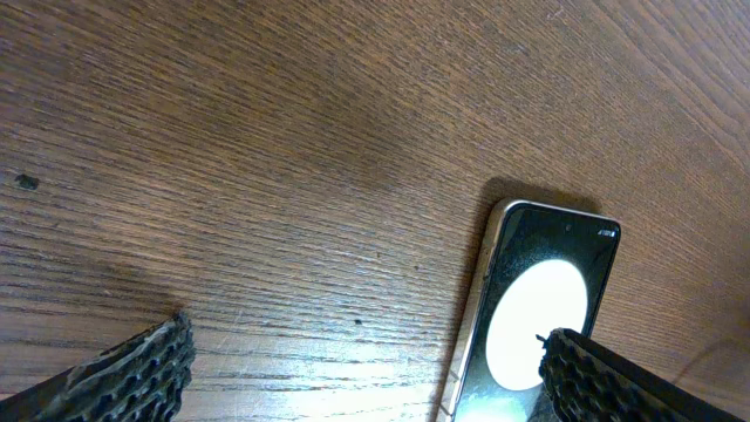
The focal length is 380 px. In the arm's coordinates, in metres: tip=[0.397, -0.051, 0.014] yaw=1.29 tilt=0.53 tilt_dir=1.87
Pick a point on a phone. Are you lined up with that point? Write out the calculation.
Phone: at (547, 250)
Where the gripper would land: (334, 304)
Gap right in the image ≈ 0.084 m
Gap up in the image ≈ 0.011 m
Image right, in the arm's axes = (cos(yaw), sin(yaw)) = (cos(1.29), sin(1.29)) = (0.277, 0.961)
Image up, in the arm's axes = (-sin(yaw), cos(yaw)) = (-0.961, 0.277)
Move = gap right × image right + gap up × image up = 0.084 × (0.277, 0.961) + 0.011 × (-0.961, 0.277) = (0.013, 0.084) m
New position = tip + move = (0.397, -0.051) + (0.013, 0.084) = (0.410, 0.033) m
Length of the move = √(0.013² + 0.084²) = 0.085 m
Lined up (within 0.02 m)? 0.085 ≥ 0.02, so no
